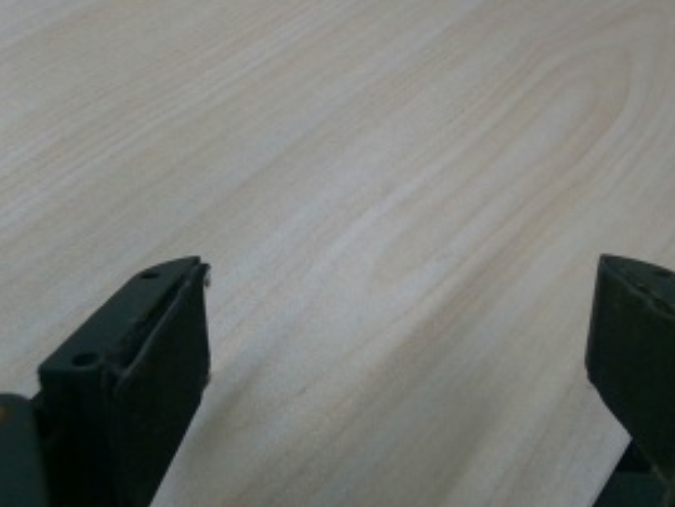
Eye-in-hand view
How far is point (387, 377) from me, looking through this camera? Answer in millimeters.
around 116 mm
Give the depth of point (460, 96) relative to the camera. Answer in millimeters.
around 159 mm
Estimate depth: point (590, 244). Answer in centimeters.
around 13.8 cm
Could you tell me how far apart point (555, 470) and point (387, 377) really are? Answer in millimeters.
around 39 mm
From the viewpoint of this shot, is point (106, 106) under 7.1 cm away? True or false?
false
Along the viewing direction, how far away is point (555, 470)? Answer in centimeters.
around 11.0 cm
